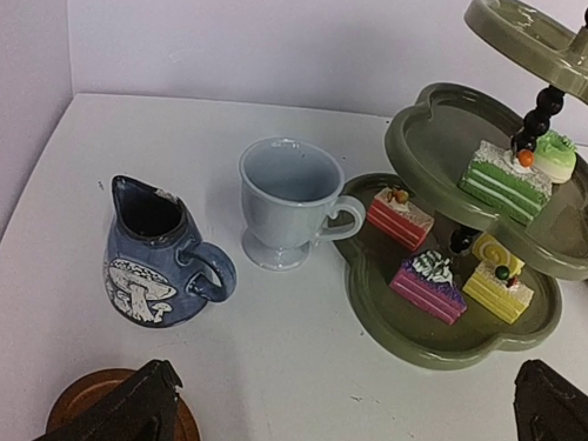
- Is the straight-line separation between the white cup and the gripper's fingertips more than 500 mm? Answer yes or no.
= No
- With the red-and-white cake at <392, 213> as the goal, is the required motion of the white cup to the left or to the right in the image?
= right
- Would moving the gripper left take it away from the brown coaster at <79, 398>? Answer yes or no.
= No
